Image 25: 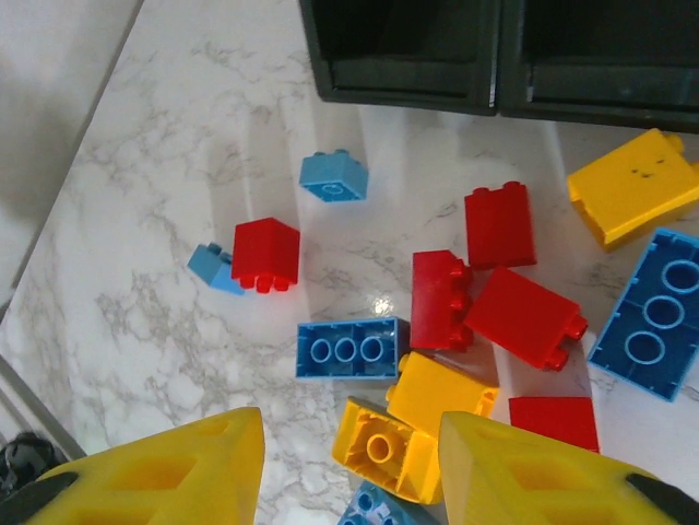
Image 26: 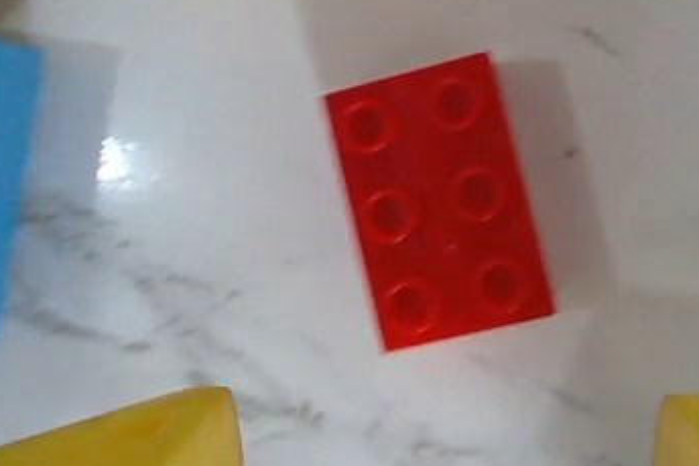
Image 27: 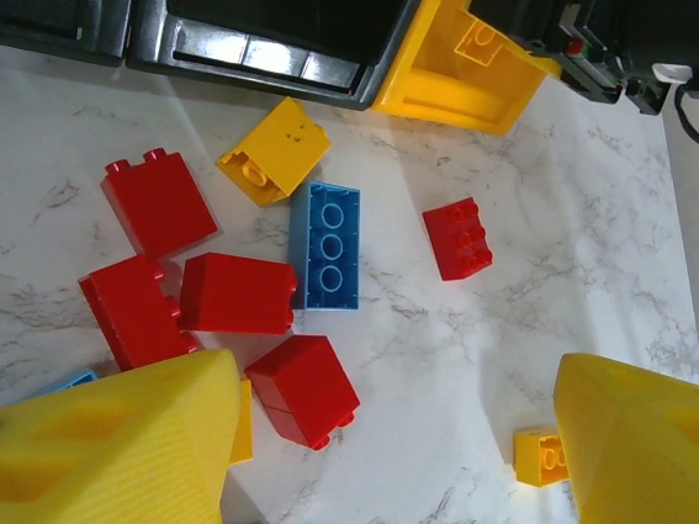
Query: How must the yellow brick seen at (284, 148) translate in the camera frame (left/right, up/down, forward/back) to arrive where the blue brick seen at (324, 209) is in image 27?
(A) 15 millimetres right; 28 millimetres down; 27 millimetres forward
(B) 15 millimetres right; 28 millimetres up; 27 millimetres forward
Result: A
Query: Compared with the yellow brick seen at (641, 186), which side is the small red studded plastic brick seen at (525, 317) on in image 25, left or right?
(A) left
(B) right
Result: A
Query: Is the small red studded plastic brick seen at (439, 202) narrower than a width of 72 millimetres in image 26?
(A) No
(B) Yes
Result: B
